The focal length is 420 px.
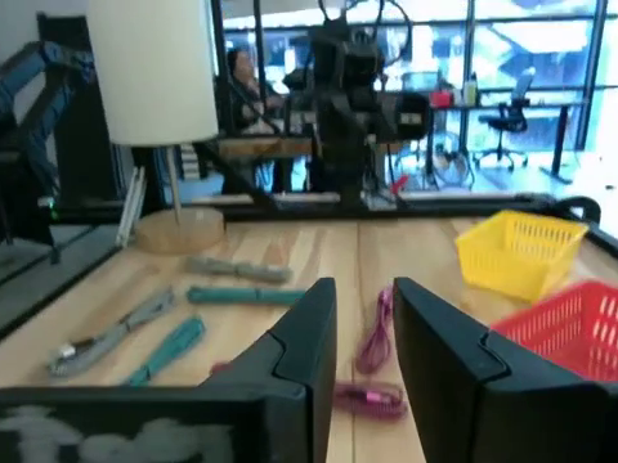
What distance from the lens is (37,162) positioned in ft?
2.53

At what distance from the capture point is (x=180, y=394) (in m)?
0.04

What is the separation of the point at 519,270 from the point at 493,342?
17.06 inches

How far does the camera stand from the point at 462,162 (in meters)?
3.85

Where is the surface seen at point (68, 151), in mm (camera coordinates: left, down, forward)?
(1608, -542, 2895)

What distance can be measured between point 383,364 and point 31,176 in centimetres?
71.8

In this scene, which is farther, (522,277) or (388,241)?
(388,241)

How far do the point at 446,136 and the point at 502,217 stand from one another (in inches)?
148.11

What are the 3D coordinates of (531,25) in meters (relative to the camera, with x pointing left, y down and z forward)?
(-2.064, -1.920, 3.734)

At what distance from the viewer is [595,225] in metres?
0.62

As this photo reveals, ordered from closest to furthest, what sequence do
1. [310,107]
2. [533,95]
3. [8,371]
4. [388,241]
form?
[8,371], [310,107], [388,241], [533,95]

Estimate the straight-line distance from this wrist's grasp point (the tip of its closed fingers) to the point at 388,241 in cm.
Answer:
55.0

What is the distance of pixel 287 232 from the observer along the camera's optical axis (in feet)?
2.33

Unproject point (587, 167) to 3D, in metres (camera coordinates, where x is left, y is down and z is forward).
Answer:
(-2.689, -0.615, 3.855)

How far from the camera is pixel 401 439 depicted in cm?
29.1

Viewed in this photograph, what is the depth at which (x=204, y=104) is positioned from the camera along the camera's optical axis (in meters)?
0.61

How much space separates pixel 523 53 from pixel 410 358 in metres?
4.56

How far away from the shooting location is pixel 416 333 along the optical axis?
90mm

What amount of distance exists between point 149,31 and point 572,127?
4437mm

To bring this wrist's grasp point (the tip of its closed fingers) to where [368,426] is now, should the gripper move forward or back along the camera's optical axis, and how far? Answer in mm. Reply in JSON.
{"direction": "forward", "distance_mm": 196}

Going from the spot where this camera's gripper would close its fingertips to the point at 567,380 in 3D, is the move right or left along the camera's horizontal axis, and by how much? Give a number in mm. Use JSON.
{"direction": "right", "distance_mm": 20}

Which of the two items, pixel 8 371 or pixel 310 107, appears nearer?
pixel 8 371

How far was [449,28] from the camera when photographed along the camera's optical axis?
3.89 m

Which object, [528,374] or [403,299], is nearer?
[528,374]

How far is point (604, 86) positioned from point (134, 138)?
452.4 centimetres

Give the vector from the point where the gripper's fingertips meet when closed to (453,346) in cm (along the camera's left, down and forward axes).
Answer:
(-0.8, 0.2, -3.7)

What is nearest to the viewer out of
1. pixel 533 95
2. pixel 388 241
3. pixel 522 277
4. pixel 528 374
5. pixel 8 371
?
pixel 528 374
